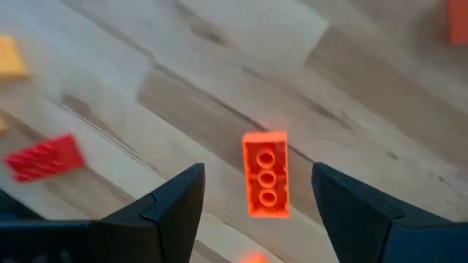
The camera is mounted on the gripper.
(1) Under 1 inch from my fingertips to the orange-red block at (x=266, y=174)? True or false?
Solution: False
